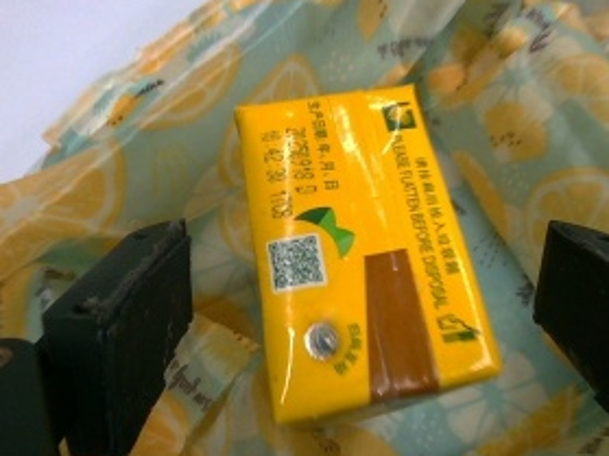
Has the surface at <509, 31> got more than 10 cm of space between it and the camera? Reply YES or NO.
YES.
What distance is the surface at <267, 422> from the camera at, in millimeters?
129 mm, roughly.
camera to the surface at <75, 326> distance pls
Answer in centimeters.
Its depth is about 6.4 cm.
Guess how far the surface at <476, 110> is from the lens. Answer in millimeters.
Somewhere near 179 mm.
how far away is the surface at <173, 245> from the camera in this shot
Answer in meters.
I'd say 0.089 m.
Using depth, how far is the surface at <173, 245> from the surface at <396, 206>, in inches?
Around 1.7 in, point to point.
